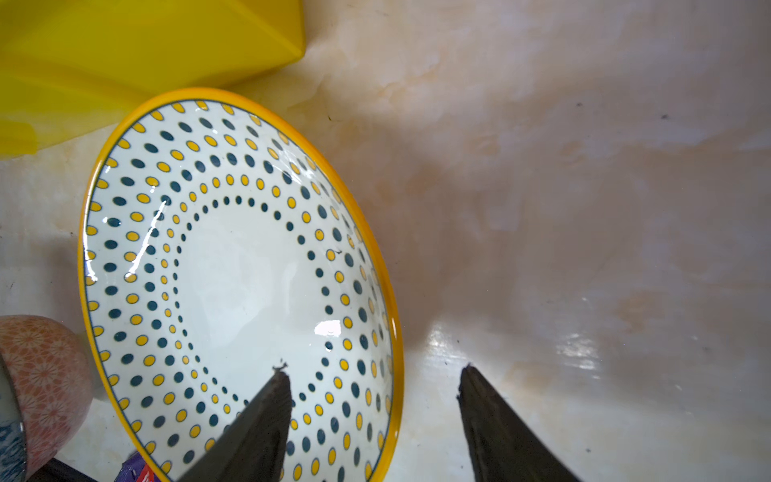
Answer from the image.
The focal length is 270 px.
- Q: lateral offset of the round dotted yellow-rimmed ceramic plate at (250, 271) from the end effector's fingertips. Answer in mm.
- Just about 69 mm to the left.
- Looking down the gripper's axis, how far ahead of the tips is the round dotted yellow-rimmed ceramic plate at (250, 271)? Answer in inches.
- That'd be 2.6 in.
